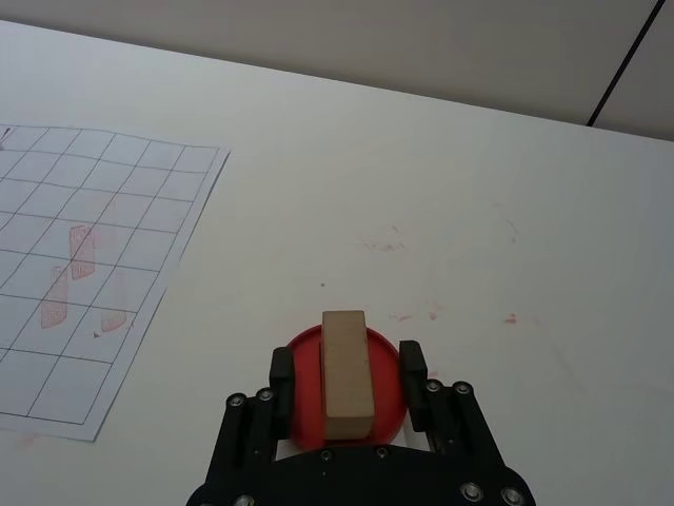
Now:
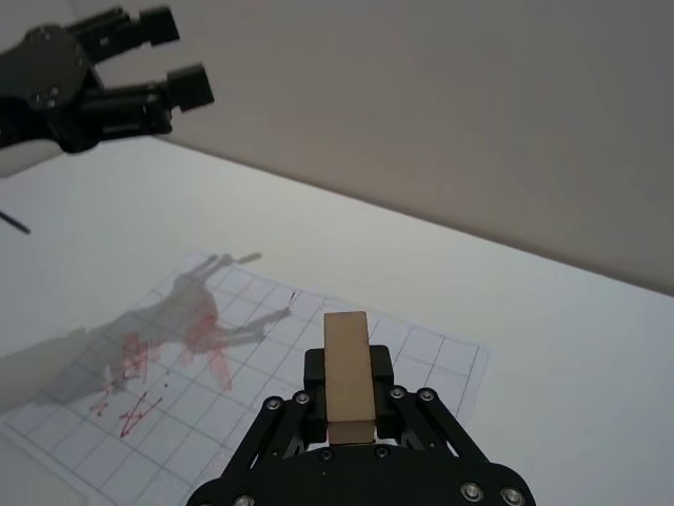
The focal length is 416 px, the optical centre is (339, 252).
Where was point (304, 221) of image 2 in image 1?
[22, 59]
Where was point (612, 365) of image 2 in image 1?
[345, 139]
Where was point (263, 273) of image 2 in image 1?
out of view
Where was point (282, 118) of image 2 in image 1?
out of view
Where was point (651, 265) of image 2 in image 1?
[377, 55]
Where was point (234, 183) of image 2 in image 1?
out of view
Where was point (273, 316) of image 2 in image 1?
out of view
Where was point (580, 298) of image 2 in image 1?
[322, 94]
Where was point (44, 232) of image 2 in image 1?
out of view
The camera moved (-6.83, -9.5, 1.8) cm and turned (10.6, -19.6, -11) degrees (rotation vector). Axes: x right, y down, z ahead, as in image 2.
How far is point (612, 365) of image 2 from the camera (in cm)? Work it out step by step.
Same point in image 1: (345, 139)
Lens distortion: small
Corrected for the turn = (345, 139) rotated by (-10.6, 19.6, 11) degrees = (506, 231)
Parallax in y = 231 - 365 = -134 px
Pixels from centre = 231 - 252 = -21 px
Depth = (focal length × move down - pixels from centre × move ahead) / parallax = (416 × (-9.5) - (-21) × 1.8) / (-134) = (-3952 - (-37.8)) / (-134) = -3914.2 / (-134) = 29.2 cm
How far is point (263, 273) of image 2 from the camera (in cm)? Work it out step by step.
Same point in image 1: out of view, so can't triangulate
Estimated depth ≈ 37.6 cm
